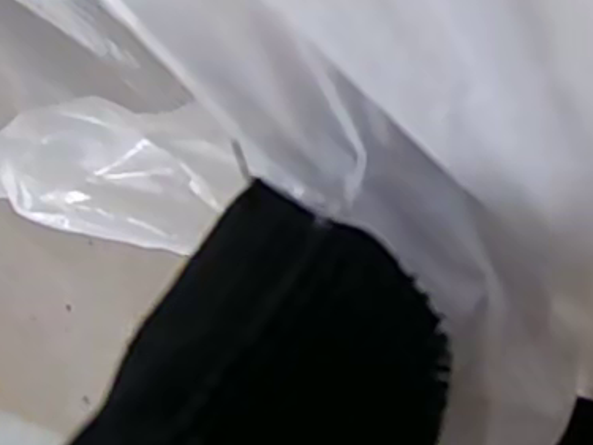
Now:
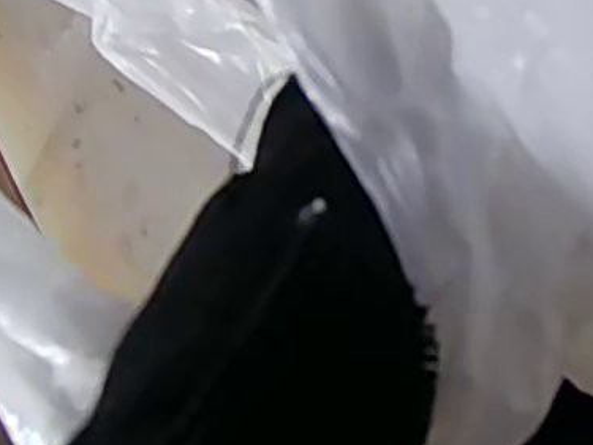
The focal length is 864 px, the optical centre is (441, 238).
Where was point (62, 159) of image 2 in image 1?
out of view
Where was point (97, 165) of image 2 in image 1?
out of view
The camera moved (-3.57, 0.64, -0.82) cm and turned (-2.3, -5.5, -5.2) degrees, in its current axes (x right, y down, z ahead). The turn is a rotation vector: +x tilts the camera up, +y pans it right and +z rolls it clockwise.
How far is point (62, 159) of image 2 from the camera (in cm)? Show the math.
Match in image 1: out of view, so can't triangulate
Depth by eye ~ 51.6 cm
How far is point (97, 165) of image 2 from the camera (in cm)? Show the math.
Match in image 1: out of view, so can't triangulate
Depth by eye ~ 51.8 cm
